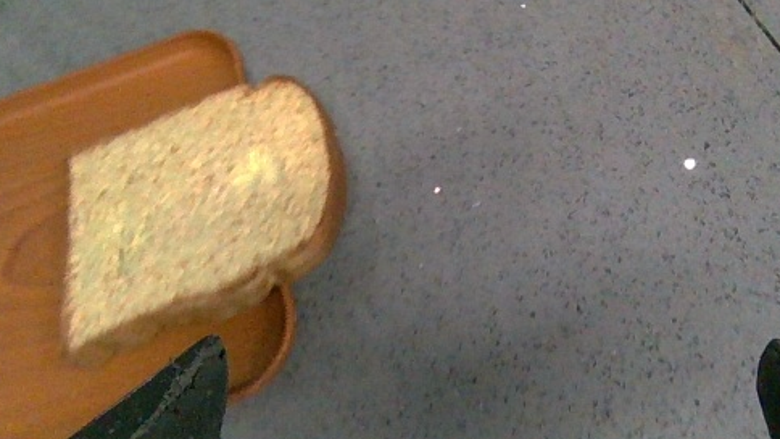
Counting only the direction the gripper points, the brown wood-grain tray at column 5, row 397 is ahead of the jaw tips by 136 mm.
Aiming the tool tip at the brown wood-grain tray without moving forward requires 210 mm left and 152 mm down.
